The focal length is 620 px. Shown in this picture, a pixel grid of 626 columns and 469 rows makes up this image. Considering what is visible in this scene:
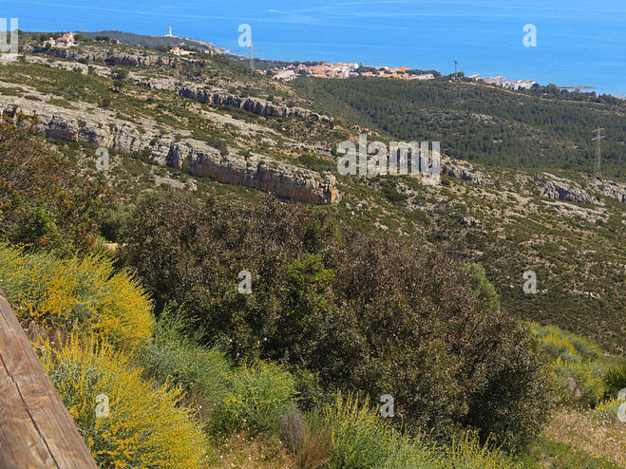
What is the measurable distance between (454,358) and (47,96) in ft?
94.3

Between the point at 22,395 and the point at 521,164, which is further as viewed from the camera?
the point at 521,164

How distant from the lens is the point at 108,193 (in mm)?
10641

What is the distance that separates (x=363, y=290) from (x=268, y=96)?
43.7m

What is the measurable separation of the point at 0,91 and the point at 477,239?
22.2 m

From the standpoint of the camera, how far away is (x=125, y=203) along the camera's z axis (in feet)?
47.8

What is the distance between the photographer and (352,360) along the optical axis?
705 cm

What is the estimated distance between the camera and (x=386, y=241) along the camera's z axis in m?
10.0

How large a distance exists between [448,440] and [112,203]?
359 inches

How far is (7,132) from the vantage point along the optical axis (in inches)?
330

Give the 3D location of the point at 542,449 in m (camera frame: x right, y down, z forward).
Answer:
(2.99, 2.78, 7.86)

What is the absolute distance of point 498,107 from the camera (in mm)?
76851

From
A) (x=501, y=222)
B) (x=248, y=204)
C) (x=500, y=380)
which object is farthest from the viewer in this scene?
(x=501, y=222)

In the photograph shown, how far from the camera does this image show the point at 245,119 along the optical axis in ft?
140

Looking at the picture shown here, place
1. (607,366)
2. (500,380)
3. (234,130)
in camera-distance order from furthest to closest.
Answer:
(234,130) > (607,366) > (500,380)

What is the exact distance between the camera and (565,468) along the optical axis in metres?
7.37

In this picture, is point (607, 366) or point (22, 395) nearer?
point (22, 395)

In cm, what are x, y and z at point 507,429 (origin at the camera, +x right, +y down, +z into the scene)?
(245, 244, 764)

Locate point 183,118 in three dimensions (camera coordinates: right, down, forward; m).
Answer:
(-7.43, -6.88, 37.32)

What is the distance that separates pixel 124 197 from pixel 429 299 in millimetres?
11422

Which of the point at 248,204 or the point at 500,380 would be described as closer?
the point at 500,380

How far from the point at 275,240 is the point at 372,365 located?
95.5 inches

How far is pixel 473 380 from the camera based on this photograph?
7.49 metres
